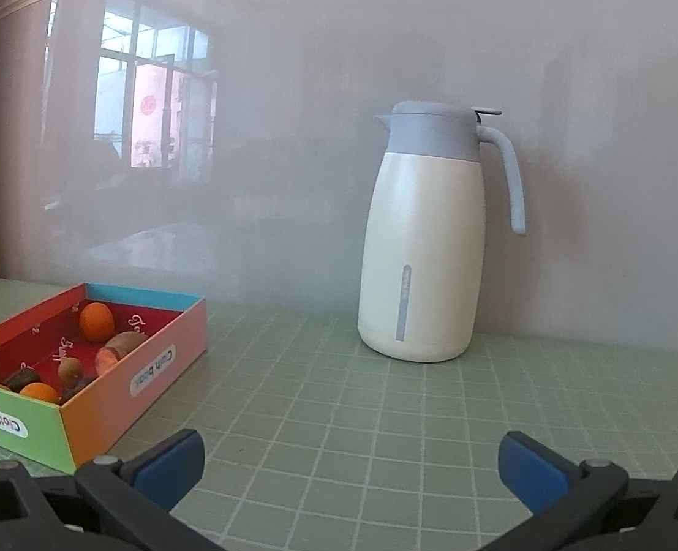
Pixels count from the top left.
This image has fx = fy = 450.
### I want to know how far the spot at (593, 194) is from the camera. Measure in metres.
The spot at (593, 194) sits about 0.499 m away.

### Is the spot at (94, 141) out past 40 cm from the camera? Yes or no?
yes

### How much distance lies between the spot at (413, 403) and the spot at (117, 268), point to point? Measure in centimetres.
Roughly 51.1 cm.

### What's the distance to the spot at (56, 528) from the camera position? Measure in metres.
It's 0.055 m away.

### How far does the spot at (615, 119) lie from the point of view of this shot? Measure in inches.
Around 18.6 in.

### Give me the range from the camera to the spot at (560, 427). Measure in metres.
Looks like 0.344 m.

